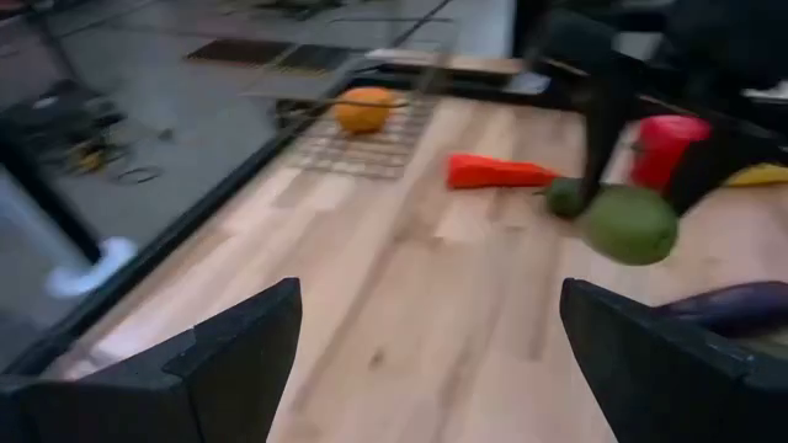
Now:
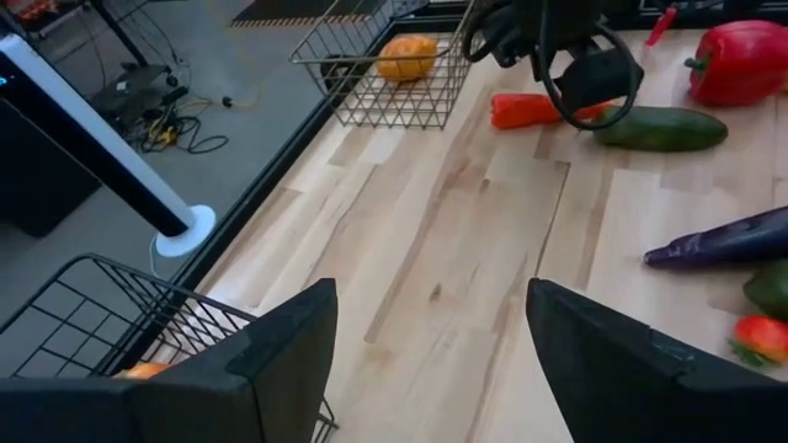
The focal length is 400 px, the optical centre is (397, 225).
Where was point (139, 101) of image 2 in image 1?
[64, 121]
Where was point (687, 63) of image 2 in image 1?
[633, 146]
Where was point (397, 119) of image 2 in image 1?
[348, 168]
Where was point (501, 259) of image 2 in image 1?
[451, 323]
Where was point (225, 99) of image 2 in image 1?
[167, 131]
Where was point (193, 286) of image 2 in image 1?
[81, 332]
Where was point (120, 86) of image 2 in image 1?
[41, 104]
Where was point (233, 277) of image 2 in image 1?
[137, 323]
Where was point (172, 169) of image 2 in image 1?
[92, 197]
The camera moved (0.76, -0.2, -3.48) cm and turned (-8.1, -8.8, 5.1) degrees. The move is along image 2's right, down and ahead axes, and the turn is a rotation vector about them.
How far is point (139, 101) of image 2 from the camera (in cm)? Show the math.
In image 1: (64, 121)
Lens distortion: small
Corrected for the turn = (64, 121) rotated by (8.1, 8.8, -5.1) degrees = (137, 99)
Parallax in x = 137 - 139 = -2 px, too small to triangulate
Depth by eye ≈ 274.8 cm
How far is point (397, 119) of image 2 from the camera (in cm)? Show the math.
In image 1: (348, 168)
Lens distortion: small
Corrected for the turn = (348, 168) rotated by (8.1, 8.8, -5.1) degrees = (402, 111)
Parallax in y = 111 - 119 = -8 px, too small to triangulate
Depth by eye ≈ 57.1 cm
